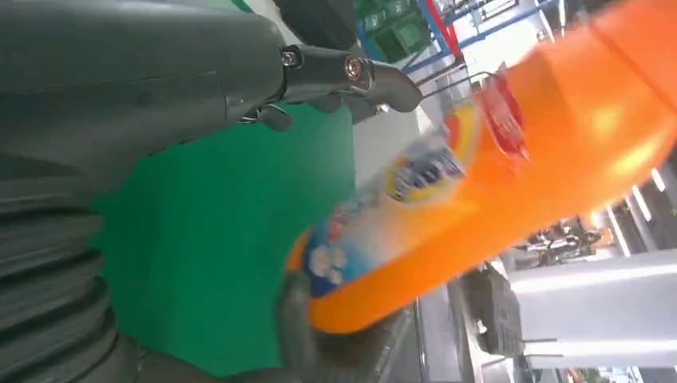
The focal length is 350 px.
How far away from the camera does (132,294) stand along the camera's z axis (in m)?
0.36

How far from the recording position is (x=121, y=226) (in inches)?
14.81

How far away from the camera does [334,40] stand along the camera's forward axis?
926 millimetres

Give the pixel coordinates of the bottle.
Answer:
[496, 184]

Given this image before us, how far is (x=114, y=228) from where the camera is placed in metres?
0.37

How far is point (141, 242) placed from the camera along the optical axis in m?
0.39

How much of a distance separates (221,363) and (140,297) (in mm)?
139

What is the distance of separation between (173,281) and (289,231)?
0.852ft

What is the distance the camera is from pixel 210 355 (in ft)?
1.40

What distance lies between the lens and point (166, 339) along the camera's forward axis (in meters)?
0.38

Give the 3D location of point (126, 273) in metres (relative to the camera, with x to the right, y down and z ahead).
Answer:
(-0.223, 0.085, 0.365)

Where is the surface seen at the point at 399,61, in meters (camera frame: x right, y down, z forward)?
(0.594, -1.253, 3.284)

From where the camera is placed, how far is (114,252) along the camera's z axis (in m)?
0.36
